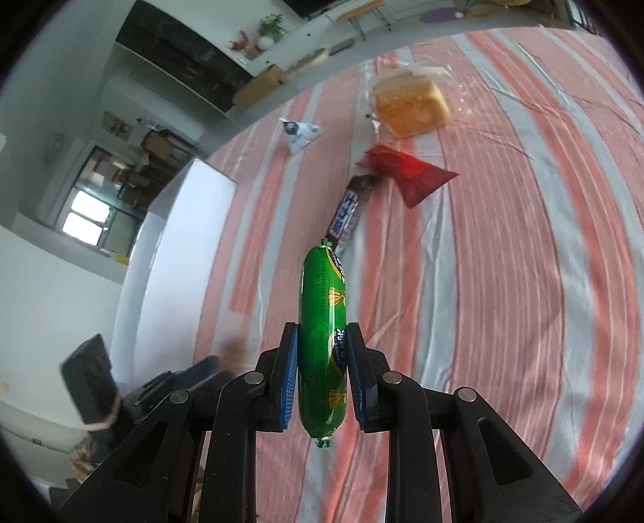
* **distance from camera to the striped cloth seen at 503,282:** 0.138 m
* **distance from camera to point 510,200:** 0.148 m
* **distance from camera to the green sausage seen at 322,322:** 0.111 m
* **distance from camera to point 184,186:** 0.367 m
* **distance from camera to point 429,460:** 0.042 m
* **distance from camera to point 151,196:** 3.576 m
